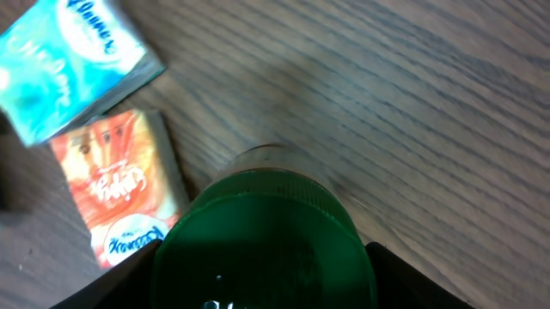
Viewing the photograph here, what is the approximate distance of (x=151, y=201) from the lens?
0.452ft

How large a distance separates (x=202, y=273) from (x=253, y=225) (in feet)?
0.06

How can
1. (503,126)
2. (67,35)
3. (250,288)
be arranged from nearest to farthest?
(250,288)
(67,35)
(503,126)

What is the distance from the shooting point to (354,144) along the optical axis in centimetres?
15.5

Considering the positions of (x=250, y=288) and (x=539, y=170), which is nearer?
(x=250, y=288)

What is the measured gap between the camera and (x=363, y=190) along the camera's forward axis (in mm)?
159

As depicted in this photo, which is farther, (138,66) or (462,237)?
(462,237)

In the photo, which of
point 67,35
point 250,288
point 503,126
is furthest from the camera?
point 503,126

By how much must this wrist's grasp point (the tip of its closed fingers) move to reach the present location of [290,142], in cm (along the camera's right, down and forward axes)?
(1.0, -4.1, 6.2)

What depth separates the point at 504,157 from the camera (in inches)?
5.96

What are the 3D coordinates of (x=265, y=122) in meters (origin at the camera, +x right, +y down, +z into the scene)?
(-0.004, -0.017, 0.156)

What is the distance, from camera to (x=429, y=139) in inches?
6.00

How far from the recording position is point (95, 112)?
0.478ft

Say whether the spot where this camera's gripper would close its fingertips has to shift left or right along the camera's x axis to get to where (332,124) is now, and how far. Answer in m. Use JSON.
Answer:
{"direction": "right", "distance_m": 0.033}

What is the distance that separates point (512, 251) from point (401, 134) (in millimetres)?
95

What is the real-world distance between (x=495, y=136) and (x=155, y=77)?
189 millimetres

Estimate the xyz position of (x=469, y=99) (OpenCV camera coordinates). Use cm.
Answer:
(10.6, -2.8, 14.8)

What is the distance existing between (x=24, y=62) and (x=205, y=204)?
0.13 metres

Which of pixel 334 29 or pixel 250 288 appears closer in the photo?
pixel 250 288

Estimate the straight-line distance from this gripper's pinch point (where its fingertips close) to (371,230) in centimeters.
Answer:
8.9

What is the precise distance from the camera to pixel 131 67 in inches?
5.19

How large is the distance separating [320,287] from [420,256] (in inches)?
4.75

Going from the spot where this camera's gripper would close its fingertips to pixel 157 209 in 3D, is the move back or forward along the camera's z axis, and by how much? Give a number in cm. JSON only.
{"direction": "forward", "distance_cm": 4.3}

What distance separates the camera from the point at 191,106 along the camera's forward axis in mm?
157

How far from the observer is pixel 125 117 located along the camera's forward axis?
13.5 cm

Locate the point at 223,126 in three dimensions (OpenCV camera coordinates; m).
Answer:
(-0.028, -0.015, 0.158)

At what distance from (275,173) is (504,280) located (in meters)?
0.17
